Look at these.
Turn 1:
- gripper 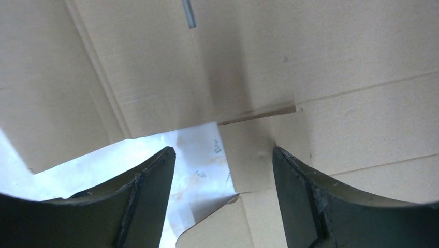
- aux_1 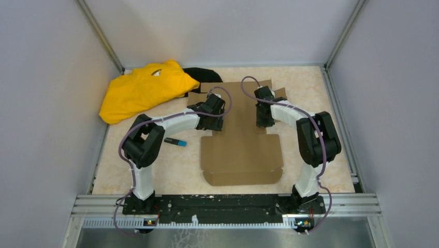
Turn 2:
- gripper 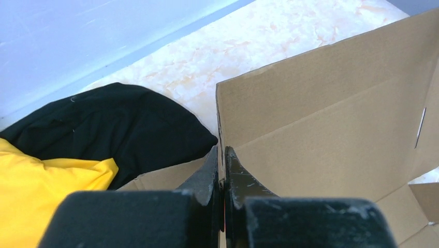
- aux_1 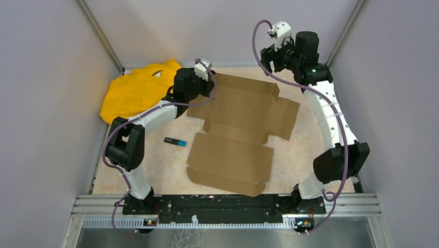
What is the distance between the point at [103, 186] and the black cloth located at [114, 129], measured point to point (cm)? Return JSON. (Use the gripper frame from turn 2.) {"estimate_cm": 8.8}
